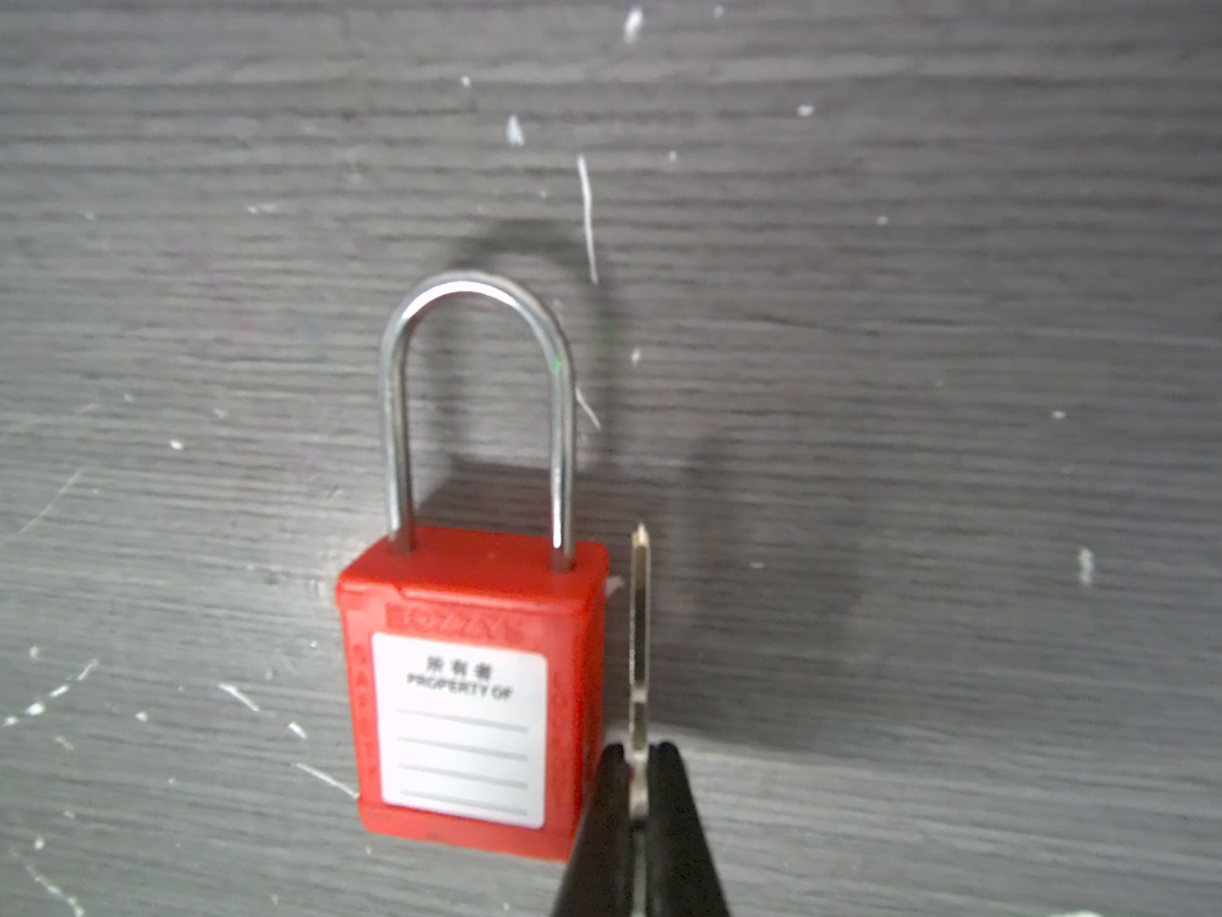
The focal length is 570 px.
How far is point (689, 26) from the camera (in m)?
0.078
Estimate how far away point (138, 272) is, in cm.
9.7
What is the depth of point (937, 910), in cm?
11.1
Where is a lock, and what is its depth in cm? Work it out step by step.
Pixel: (469, 612)
Edge pixels: (459, 845), (487, 274)
Size in the image = sqrt((487 - 459)^2 + (845 - 274)^2) = 572 px
Physical size ≈ 8.5 cm
Distance = focal length * physical size / size in the image = 570 * 8.5 / 572 = 8.5 cm
